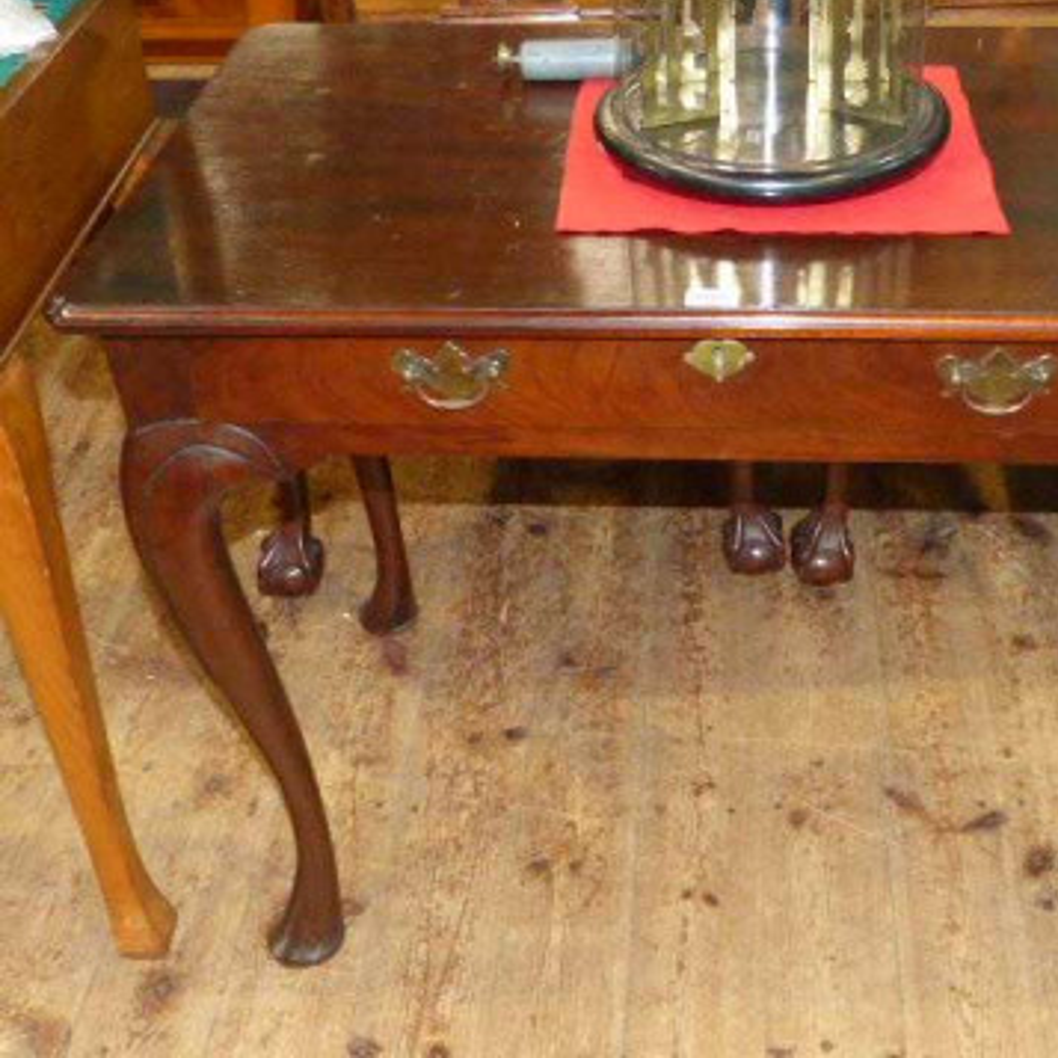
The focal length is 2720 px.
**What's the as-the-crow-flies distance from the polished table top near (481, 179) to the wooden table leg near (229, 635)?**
roughly 37 cm

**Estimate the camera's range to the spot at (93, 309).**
roughly 175 cm

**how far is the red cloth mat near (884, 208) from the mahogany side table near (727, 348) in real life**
roughly 17 cm

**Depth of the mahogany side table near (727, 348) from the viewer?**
roughly 176 cm

